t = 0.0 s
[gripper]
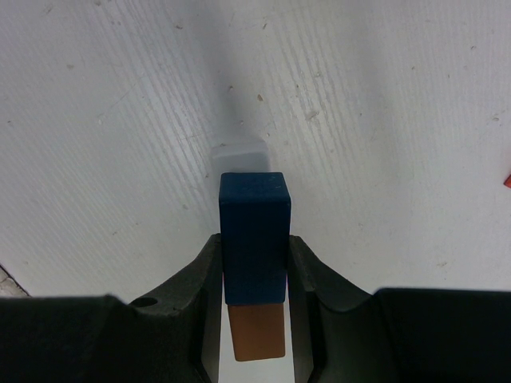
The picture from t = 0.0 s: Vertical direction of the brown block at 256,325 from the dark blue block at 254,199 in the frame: down
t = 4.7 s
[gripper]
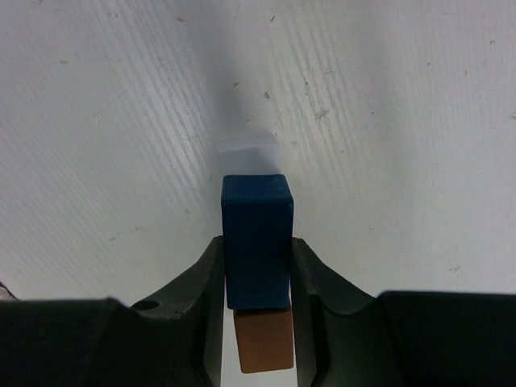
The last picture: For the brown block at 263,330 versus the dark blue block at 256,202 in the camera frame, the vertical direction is down.
